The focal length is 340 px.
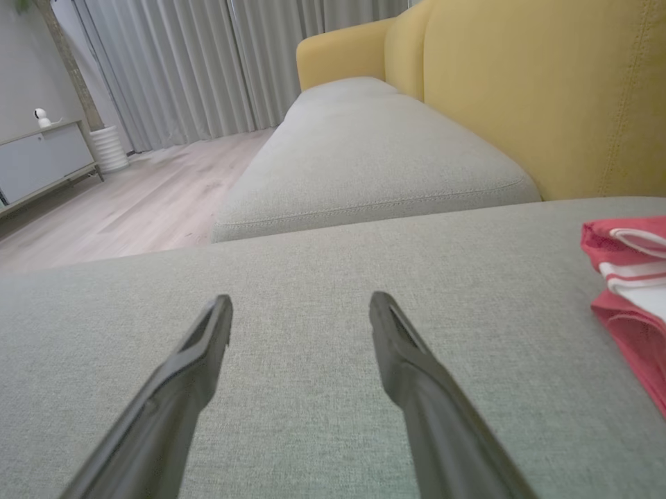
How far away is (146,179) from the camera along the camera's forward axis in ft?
8.144

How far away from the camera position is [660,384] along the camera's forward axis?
0.169m

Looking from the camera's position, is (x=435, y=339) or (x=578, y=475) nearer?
(x=578, y=475)

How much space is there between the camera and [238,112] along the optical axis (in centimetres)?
343.8

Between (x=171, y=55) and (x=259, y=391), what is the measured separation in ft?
12.512

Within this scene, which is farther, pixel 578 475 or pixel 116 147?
pixel 116 147

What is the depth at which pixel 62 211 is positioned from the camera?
206.5 centimetres

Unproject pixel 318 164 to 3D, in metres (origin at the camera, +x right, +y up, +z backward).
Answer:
(-0.028, 0.159, -0.661)

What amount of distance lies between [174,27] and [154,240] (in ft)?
8.669

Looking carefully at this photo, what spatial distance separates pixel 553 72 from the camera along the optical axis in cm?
54.1

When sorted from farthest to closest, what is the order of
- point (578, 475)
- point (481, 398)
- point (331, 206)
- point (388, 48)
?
point (388, 48) > point (331, 206) > point (481, 398) > point (578, 475)

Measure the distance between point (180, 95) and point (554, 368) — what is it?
386.8cm

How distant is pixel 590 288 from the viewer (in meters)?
0.242

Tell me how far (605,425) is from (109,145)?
3.510 metres

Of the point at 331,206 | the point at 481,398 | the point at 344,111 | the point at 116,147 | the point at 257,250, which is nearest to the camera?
the point at 481,398

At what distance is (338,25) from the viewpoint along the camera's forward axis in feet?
10.275

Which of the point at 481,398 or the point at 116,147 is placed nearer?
the point at 481,398

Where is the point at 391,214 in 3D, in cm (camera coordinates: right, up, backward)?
(8.9, 5.3, -54.7)

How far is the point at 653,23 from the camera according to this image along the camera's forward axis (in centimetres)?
39.9

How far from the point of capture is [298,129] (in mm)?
1056

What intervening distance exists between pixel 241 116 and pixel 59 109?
1.556 m

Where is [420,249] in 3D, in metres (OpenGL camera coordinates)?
(0.077, 0.000, -0.316)

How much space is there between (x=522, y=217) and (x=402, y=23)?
1761 mm
